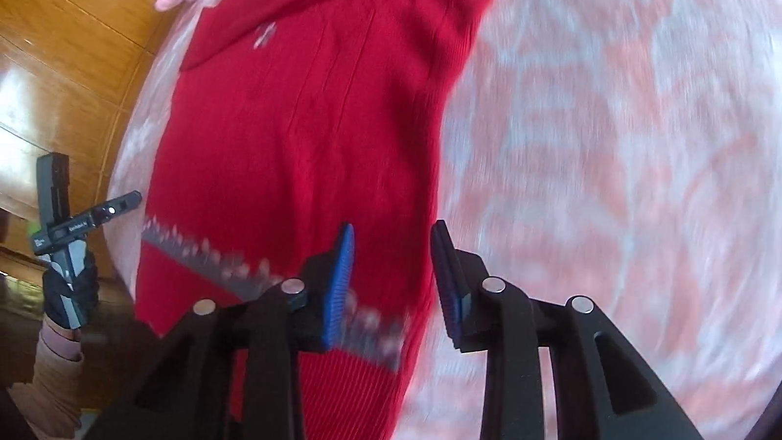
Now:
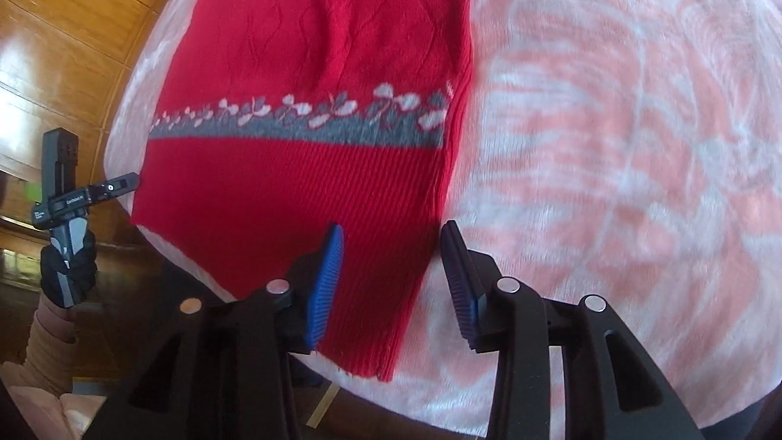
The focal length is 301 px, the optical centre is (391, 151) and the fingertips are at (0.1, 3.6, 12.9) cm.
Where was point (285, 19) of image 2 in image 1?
[252, 162]
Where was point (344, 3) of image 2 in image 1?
[306, 169]
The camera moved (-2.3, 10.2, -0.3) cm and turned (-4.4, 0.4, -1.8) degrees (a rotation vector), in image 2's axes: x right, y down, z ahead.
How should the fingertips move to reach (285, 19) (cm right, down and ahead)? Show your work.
In image 1: (252, 162)
Lens distortion: too large to triangulate
Estimated depth ≈ 22.4 cm
Right of the camera ≈ -8.9 cm
Down from the camera ≈ -11.1 cm
From the fingertips = (right, down, depth) − fingertips = (-8.9, -11.1, 22.4) − (0.1, 3.6, 12.9) = (-9.0, -14.7, 9.5) cm
Would the fingertips close on that exact spot? no
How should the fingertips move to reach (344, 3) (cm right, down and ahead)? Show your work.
In image 1: (306, 169)
Lens distortion: too large to triangulate
Estimated depth ≈ 19.5 cm
Right of the camera ≈ -3.3 cm
Down from the camera ≈ -10.7 cm
From the fingertips = (right, down, depth) − fingertips = (-3.3, -10.7, 19.5) − (0.1, 3.6, 12.9) = (-3.4, -14.3, 6.6) cm
Would the fingertips close on that exact spot? no
